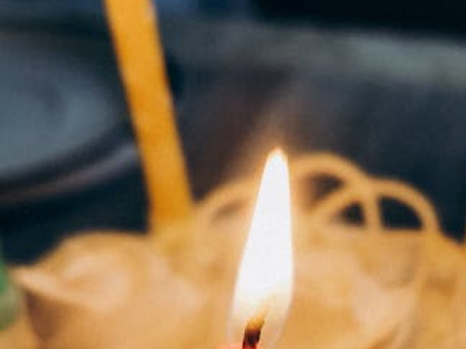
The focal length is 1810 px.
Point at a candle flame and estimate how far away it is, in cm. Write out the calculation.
Location: (266, 259)
Edge pixels: (255, 343), (281, 150)
Span in pixels = √((281 - 255)² + (343 - 150)²) = 195 px
Real span ≈ 2.2 cm
Distance = focal length × real span / span in pixels = 1810 × 2.2 / 195 = 20.4 cm
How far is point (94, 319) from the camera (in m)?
0.269
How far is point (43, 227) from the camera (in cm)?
35.8
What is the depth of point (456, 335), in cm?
30.1
